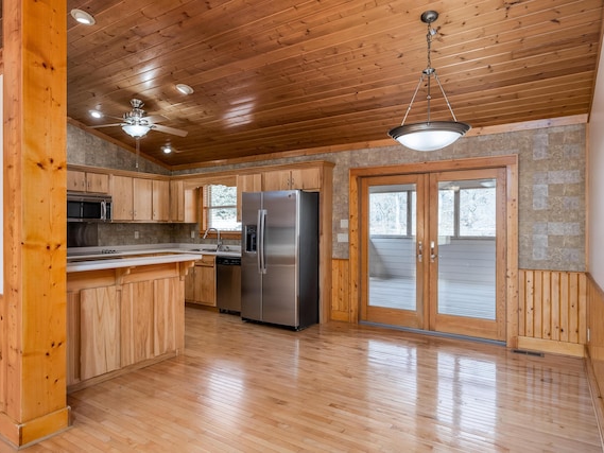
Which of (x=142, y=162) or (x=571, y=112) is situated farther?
(x=142, y=162)

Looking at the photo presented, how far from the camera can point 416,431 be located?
102 inches

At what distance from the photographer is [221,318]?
18.7 feet

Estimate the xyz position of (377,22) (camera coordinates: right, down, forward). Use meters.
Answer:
(0.59, -1.60, 3.09)

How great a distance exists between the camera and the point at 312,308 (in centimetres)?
538

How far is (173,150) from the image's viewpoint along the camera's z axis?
639cm

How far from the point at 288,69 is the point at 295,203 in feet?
5.80

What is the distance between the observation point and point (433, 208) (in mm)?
4953

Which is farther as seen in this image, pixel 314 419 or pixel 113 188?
pixel 113 188

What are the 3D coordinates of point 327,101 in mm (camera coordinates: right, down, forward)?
(283, -1406, 4390)

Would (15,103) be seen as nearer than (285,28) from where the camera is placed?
Yes

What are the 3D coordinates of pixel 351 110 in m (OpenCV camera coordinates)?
(0.58, -1.34, 4.56)

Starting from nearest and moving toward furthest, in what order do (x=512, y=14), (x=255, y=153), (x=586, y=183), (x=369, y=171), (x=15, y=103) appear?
(x=15, y=103), (x=512, y=14), (x=586, y=183), (x=369, y=171), (x=255, y=153)

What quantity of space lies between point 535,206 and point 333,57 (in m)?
2.70

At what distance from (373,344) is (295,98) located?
2.93m

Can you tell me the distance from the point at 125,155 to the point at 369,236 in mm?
4440

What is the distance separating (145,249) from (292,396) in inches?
190

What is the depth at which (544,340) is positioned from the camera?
4260mm

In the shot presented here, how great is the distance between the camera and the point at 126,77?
433 centimetres

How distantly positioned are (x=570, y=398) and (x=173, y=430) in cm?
302

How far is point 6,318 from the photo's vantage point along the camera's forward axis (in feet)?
7.94

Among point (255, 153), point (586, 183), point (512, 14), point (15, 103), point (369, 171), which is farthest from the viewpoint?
point (255, 153)

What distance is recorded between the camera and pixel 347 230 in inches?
217
